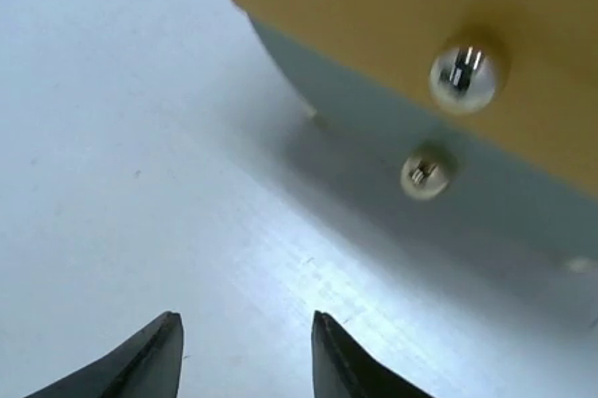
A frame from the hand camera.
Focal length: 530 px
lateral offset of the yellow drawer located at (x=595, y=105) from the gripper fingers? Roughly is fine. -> Right 10 cm
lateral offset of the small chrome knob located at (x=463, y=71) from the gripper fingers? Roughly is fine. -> Right 6 cm
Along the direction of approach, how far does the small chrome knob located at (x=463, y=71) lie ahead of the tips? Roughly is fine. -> 6 cm
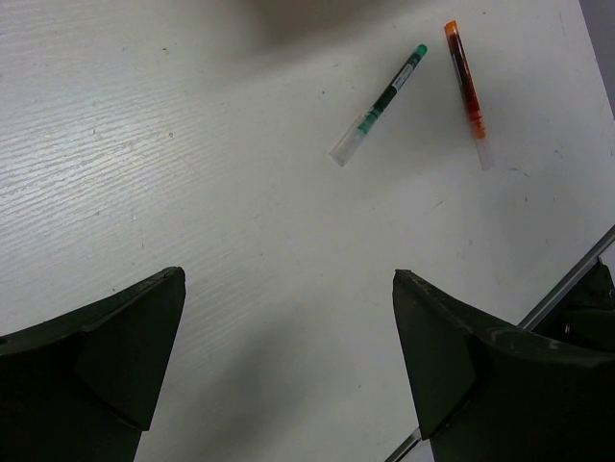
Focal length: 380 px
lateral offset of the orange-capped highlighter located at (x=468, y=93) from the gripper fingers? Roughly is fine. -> Right 16 cm
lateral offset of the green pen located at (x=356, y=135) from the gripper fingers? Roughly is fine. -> Right 5 cm
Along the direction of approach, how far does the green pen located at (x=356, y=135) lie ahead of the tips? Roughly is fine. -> 17 cm
